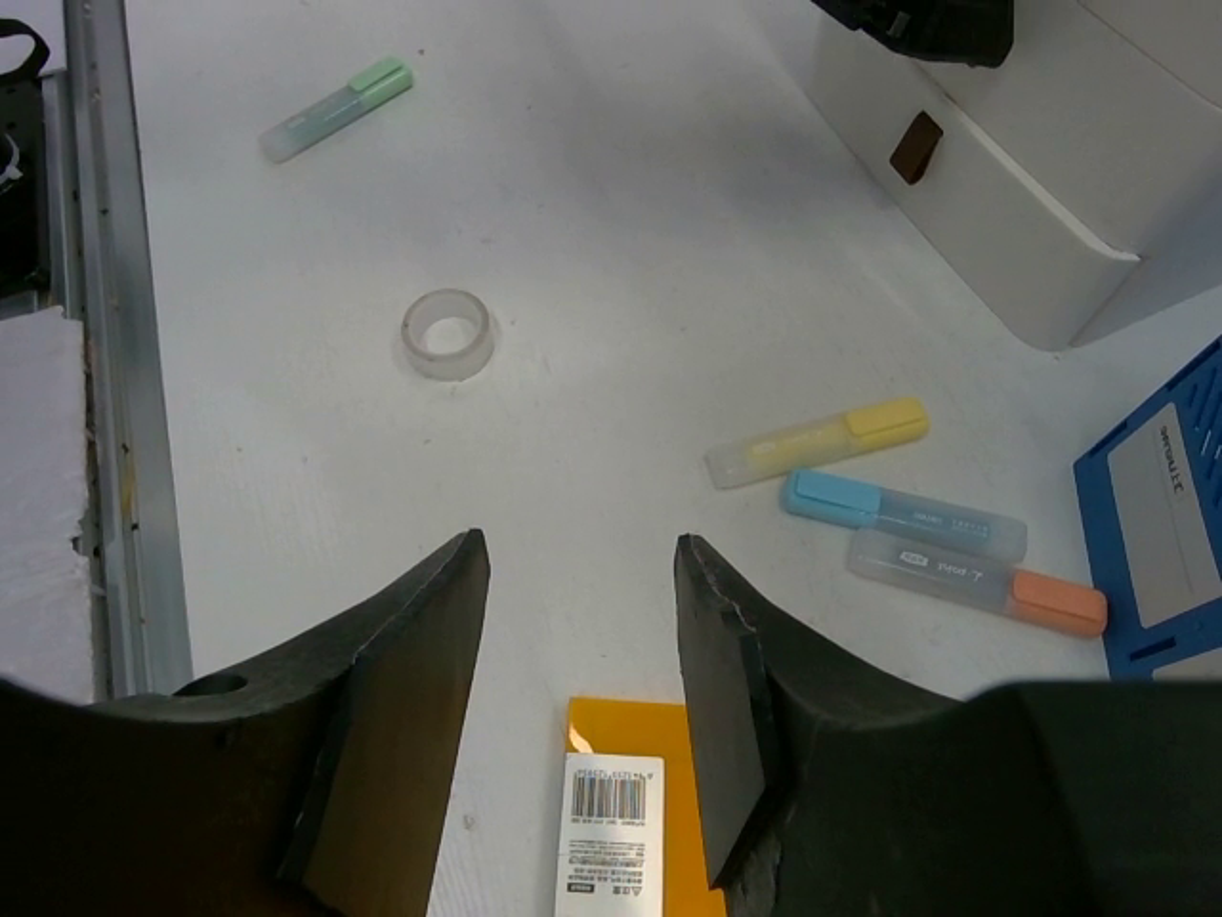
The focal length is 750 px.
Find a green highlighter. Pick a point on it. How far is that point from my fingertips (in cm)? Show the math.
Where the fingertips would meet: at (579, 553), depth ≈ 14.9 cm
Green highlighter: at (338, 109), depth ≈ 51.3 cm
Ahead = object depth - fingertip depth = 51.3 - 14.9 = 36.4 cm
Right of the fingertips ≈ -18.2 cm
Down from the fingertips ≈ -26.5 cm
Total distance = √(ahead² + right² + down²) = √(36.4² + (-18.2)² + (-26.5)²) = 48.6 cm
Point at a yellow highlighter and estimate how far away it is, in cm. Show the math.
Position in the image: (818, 440)
Edge pixels: (707, 471), (927, 414)
Span in the image = √((927 - 707)² + (471 - 414)²) = 227 px
Physical span ≈ 11.8 cm
Depth = focal length · physical span / span in the image = 750 · 11.8 / 227 = 39.0 cm
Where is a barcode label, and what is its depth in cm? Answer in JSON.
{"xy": [611, 831], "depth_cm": 30.3}
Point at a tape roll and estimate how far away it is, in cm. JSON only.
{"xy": [447, 335], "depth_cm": 43.2}
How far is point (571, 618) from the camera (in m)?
0.358
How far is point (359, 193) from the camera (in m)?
0.489
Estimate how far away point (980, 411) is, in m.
0.406
